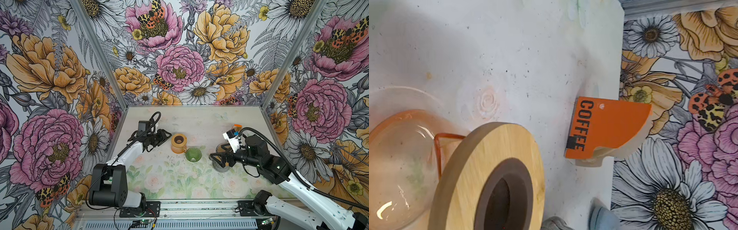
Question: How far from the camera would you say the orange COFFEE filter holder at (605,127) is? I need it in mm.
Answer: 491 mm

Question: I want to know how far the point at (524,95) is from the camera. I need it in mm.
Answer: 361 mm

Question: Check if the point at (475,78) is closer to camera than the point at (728,23). True or false?
Answer: True

Question: Can you tell how far the point at (599,81) is from the camera? I need it in mm.
Answer: 651 mm

Question: What is the distance between the camera and the point at (495,0)? I need it in mm.
Answer: 290 mm

Question: Determine the distance from the orange COFFEE filter holder at (605,127) to the point at (524,95). I need it in mm.
Answer: 182 mm

Question: From the point at (689,143), how far is the point at (495,0)? I need it in mm.
Answer: 678 mm

Question: What's the depth to the point at (689,143)? I need it in mm.
Answer: 810 mm

